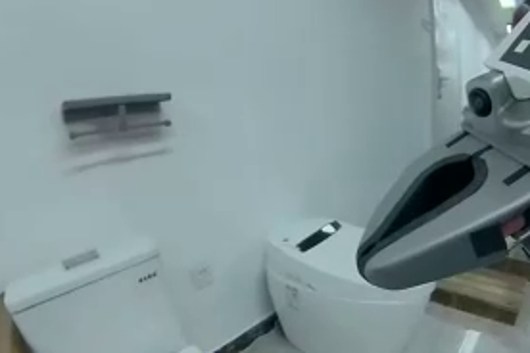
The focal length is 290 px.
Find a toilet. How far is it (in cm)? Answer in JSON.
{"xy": [337, 319], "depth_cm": 101.3}
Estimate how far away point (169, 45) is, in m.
0.821
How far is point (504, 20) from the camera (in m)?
3.551
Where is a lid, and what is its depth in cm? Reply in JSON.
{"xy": [85, 267], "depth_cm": 55.1}
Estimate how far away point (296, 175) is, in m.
1.361
